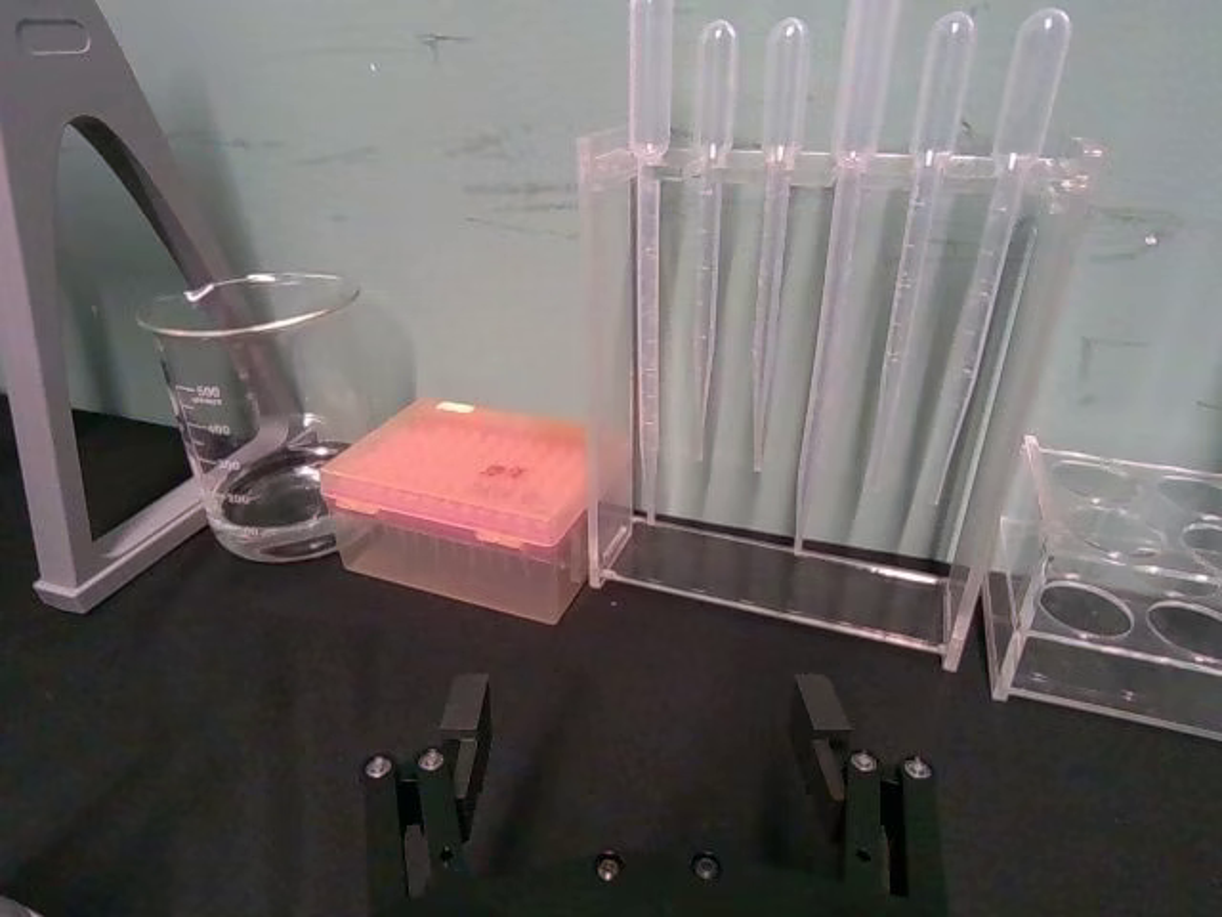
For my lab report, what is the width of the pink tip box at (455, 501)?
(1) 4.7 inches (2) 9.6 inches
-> 1
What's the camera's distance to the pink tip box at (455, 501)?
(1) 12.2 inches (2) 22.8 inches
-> 1
